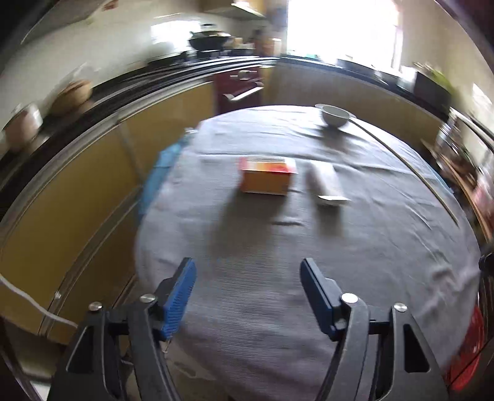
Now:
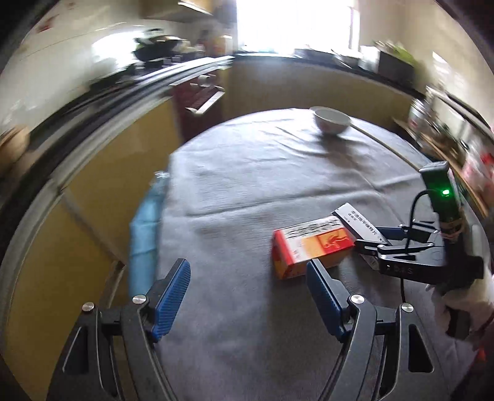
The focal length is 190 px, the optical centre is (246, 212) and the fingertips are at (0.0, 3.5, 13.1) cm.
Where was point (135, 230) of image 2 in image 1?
[161, 156]
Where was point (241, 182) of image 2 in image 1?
[242, 141]
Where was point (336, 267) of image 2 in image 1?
[284, 196]
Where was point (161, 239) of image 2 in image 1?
[176, 161]
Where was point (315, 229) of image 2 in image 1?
[268, 160]
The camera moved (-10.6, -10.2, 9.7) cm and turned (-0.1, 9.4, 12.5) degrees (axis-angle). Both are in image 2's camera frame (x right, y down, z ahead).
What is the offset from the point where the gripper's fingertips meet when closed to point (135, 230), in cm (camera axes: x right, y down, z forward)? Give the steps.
Same point in image 1: (161, 156)
Lens distortion: too large to triangulate
Depth ~ 24.4 cm
Right of the camera ~ -16.3 cm
Down from the camera ~ 2.8 cm
From the fingertips = (right, down, depth) - fingertips = (-16.3, 2.8, 24.4) - (0.0, 3.5, 13.1) = (-16.3, -0.7, 11.3) cm
Between the fingers? no
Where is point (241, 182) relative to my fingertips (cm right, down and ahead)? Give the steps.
Same point in image 1: (242, 141)
Lens distortion: small
With the camera's turn undone = (242, 141) rotated by (0.1, -9.4, -12.5) degrees = (195, 145)
Shift in x = 195 - 241 = -46 px
Pixels from centre = 195 - 246 = -51 px
Depth = (focal length * move right - pixels from centre * move ahead) / shift = (190 * (-10.6) - (-51) * 9.7) / (-46) = (-2014 - (-494.7)) / (-46) = -1519.3 / (-46) = 33.0 cm
Right of the camera = (x - centre x) * depth / focal length = (241 - 246) * 33.0 / 190 = -0.9 cm
Down from the camera = (y - centre y) * depth / focal length = (182 - 212) * 33.0 / 190 = -5.2 cm
From the fingertips = (right, down, depth) - fingertips = (-0.9, -5.2, 33.0) - (0.0, 3.5, 13.1) = (-0.9, -8.7, 19.9) cm
Between the fingers? no
